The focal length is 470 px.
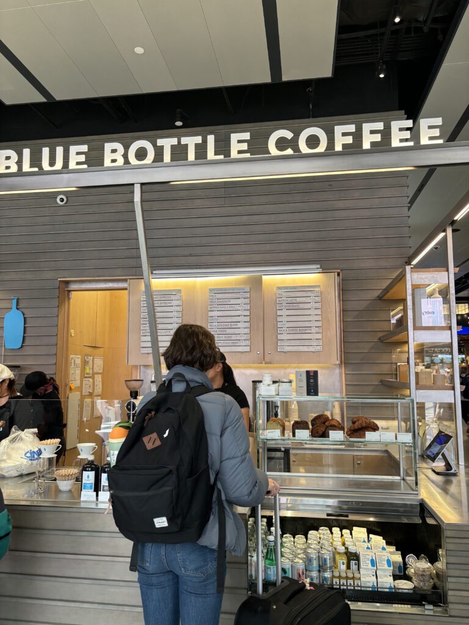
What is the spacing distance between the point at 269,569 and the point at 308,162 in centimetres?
179

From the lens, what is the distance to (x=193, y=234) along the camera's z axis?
5.57 m

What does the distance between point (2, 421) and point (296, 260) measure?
3502 millimetres

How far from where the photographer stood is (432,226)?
9852 mm

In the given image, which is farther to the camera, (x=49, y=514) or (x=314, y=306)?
(x=314, y=306)

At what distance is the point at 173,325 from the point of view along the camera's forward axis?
5.32 meters

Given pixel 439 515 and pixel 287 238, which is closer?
pixel 439 515

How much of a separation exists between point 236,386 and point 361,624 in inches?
58.7

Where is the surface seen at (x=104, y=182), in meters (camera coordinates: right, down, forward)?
(-0.60, -0.60, 2.17)

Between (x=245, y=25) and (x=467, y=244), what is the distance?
8.44 meters

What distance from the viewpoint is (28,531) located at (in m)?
2.16

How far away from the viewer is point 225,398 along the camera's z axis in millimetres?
1551

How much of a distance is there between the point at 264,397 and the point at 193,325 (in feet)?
2.39

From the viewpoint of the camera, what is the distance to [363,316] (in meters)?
5.12

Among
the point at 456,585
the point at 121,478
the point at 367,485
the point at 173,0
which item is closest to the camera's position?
the point at 121,478

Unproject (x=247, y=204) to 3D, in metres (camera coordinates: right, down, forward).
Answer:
(0.15, -1.26, 5.50)

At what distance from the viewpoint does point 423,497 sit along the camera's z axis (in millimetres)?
2131

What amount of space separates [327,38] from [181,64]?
1.42 meters

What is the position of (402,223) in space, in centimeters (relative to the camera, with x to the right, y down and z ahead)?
(183, -98, 517)

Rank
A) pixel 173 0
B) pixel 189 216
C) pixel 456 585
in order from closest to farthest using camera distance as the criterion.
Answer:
1. pixel 456 585
2. pixel 173 0
3. pixel 189 216

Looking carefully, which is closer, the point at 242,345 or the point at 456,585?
the point at 456,585

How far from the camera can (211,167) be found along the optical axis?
210cm

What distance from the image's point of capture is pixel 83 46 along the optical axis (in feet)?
14.5
